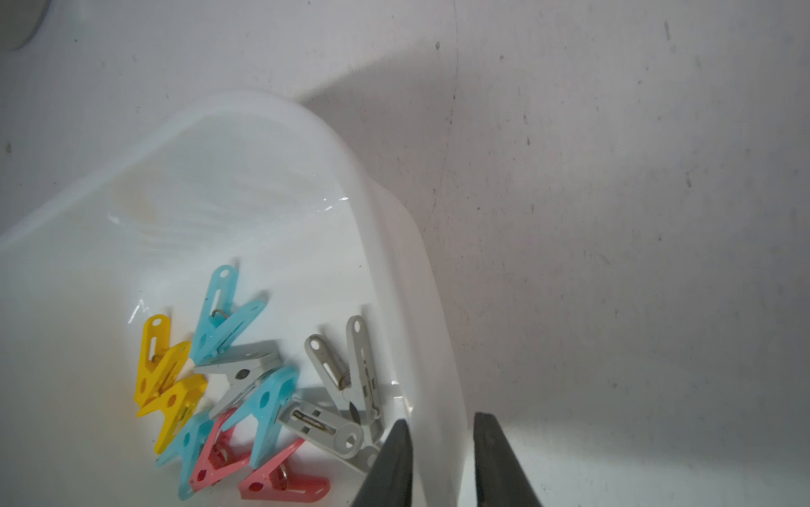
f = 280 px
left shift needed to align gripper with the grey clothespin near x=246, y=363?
Yes
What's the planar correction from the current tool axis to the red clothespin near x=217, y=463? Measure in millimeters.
The alignment correction needed for the red clothespin near x=217, y=463 in the end effector's frame is 114 millimeters to the left and 72 millimeters down.
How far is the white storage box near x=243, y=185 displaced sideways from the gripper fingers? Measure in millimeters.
86 millimeters to the left.
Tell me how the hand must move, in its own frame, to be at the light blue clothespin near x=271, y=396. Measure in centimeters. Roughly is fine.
The gripper should go 8 centimeters to the left, 4 centimeters down and 4 centimeters forward.
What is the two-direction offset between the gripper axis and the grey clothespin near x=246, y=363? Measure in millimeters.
The alignment correction needed for the grey clothespin near x=246, y=363 in the gripper's frame is 97 millimeters to the left and 25 millimeters down.
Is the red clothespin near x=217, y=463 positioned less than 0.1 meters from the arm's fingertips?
No
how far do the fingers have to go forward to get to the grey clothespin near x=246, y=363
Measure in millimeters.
About 50 millimeters along the axis.
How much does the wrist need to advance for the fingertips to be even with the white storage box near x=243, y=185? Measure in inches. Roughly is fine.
3 inches more.
